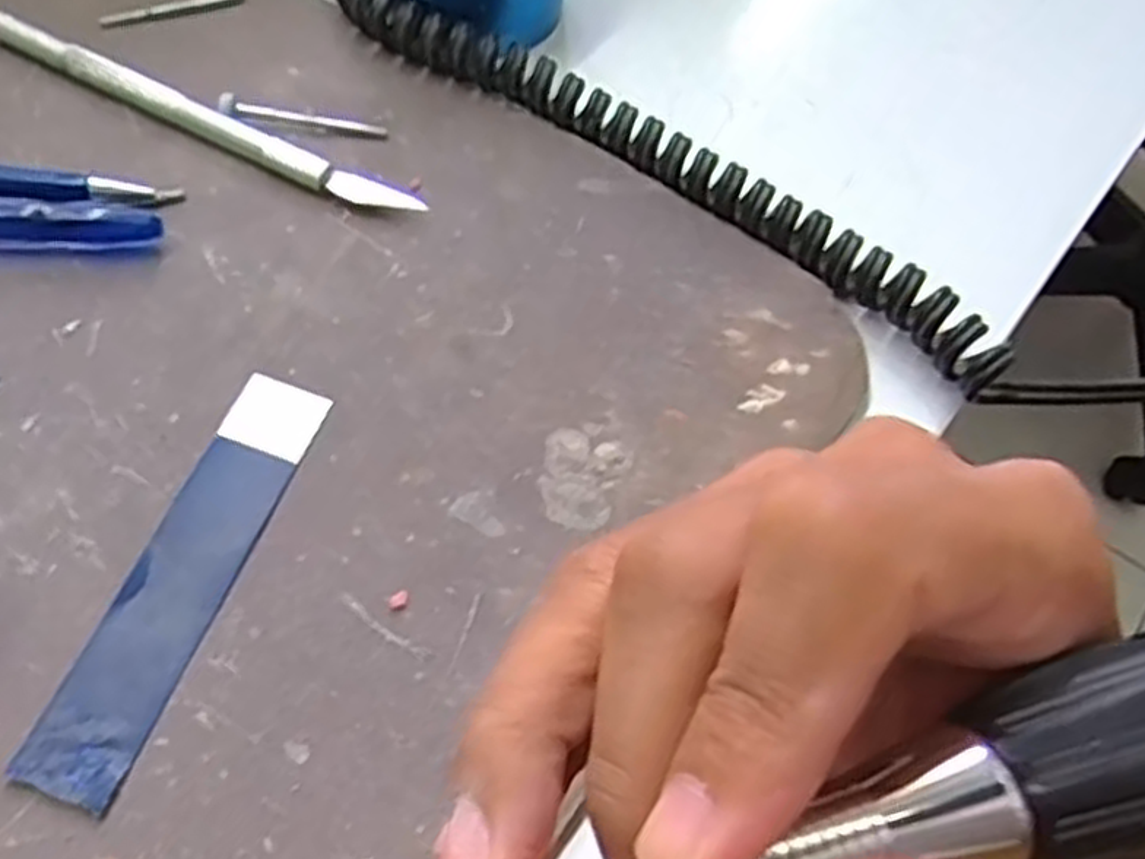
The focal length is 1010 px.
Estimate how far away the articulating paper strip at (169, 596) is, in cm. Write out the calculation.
Edge pixels: (304, 388), (52, 797)
Actual size ≈ 10.2 cm
Size in the image = sqrt((304 - 52)^2 + (797 - 388)^2) = 480 px
Depth = focal length * actual size / size in the image = 1010 * 10.2 / 480 = 21.5 cm
